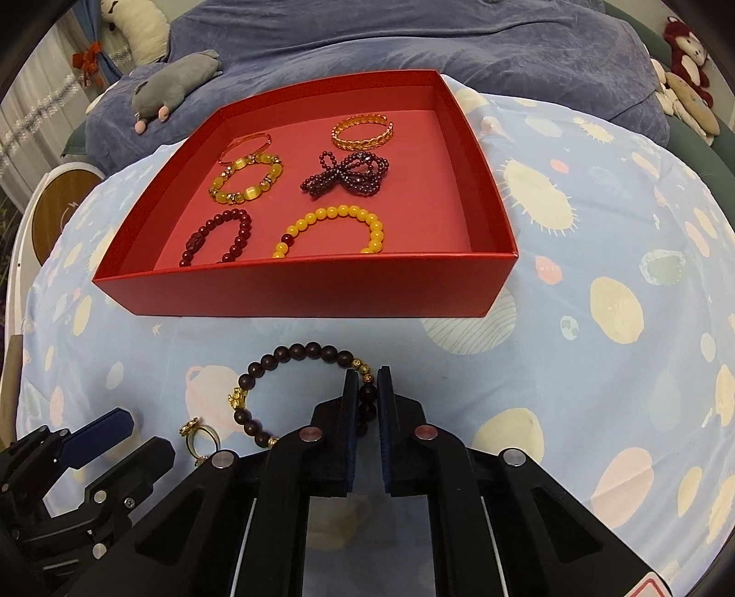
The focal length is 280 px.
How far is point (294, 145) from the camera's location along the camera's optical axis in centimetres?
23.1

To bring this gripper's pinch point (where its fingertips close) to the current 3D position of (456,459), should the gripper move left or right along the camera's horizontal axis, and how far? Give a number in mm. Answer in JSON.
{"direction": "right", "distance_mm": 22}

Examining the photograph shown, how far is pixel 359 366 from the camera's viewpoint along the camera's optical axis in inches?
5.01

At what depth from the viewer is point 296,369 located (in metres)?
0.132

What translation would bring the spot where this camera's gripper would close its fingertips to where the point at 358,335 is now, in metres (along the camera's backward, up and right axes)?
(-0.007, 0.024, -0.006)

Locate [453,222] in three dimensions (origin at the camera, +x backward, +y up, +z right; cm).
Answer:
(-16.0, 5.2, 5.1)

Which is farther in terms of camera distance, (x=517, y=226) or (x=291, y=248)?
(x=291, y=248)

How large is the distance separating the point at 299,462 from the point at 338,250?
121 millimetres

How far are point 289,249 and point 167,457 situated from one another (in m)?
0.135

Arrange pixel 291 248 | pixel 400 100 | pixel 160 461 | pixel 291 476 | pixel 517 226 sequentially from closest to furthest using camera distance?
1. pixel 291 476
2. pixel 160 461
3. pixel 517 226
4. pixel 291 248
5. pixel 400 100

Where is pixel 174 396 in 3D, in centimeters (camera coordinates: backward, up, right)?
(-13.2, -5.0, -11.3)

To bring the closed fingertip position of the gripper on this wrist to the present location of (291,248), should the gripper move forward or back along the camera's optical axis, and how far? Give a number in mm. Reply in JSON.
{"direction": "forward", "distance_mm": 37}

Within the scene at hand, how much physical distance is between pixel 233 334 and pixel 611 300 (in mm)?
223

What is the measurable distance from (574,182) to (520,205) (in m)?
0.092

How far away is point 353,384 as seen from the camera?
0.108 metres

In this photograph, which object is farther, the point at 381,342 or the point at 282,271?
the point at 381,342

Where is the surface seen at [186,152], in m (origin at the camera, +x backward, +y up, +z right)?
(-0.198, 0.148, -0.172)

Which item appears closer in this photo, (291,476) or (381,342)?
(291,476)

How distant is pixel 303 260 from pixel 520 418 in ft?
0.368

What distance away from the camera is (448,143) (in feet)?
0.633

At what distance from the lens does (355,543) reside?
0.091 m

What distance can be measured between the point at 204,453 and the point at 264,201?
0.175 meters

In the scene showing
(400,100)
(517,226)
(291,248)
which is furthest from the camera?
(400,100)

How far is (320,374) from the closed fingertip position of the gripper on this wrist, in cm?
2.5

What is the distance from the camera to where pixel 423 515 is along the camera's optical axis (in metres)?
0.094

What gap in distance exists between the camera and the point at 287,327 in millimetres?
142

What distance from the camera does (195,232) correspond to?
0.594ft
